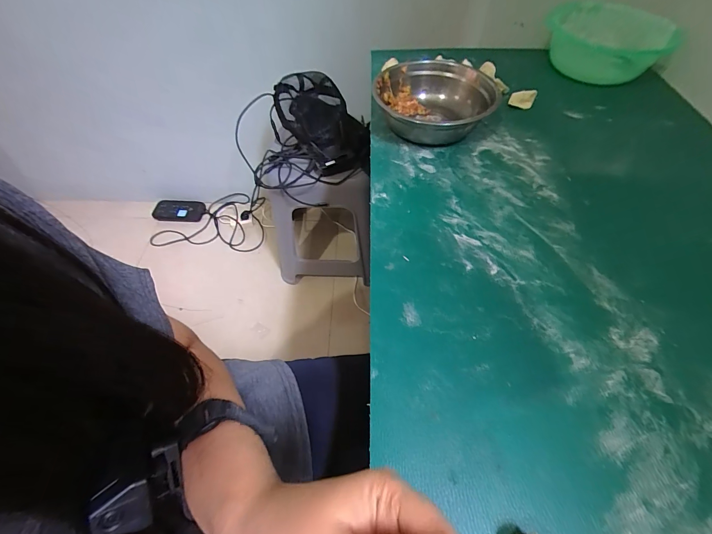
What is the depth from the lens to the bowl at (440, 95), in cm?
53.7
